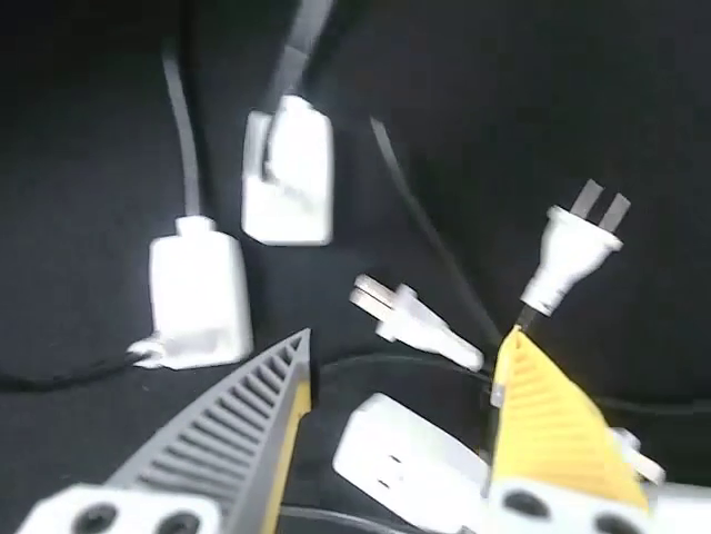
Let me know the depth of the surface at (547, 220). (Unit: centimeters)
19.1
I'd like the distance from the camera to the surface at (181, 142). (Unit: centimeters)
19.5
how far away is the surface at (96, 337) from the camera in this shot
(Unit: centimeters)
19.7
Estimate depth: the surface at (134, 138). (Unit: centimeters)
19.6
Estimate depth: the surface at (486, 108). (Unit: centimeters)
19.1
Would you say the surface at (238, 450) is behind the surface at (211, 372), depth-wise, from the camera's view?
No
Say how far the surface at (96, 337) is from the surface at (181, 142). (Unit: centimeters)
8.2
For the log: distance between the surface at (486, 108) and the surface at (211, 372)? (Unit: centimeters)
14.5
